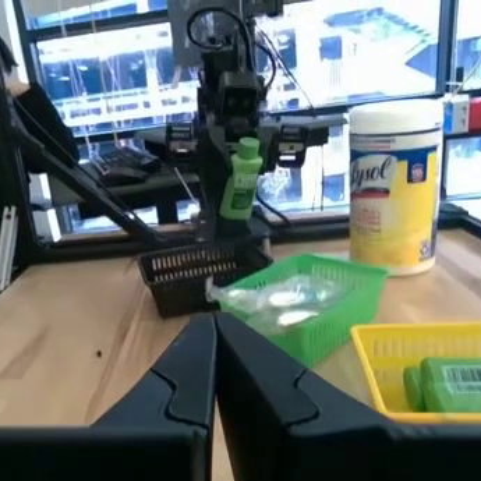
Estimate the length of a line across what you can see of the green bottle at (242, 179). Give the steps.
True size ≈ 9.8 cm
Endpoints: (234, 219), (252, 139)
Apparent size = √((252 - 234)² + (219 - 139)²) = 82 px
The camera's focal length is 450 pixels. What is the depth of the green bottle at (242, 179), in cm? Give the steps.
Depth = focal length · true size / apparent size = 450 · 9.8 / 82 = 53.8 cm
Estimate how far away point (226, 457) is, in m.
0.33
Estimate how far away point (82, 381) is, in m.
0.45
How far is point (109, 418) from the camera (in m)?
0.06
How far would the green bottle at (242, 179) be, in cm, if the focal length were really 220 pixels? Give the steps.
Depth = focal length · true size / apparent size = 220 · 9.8 / 82 = 26.3 cm
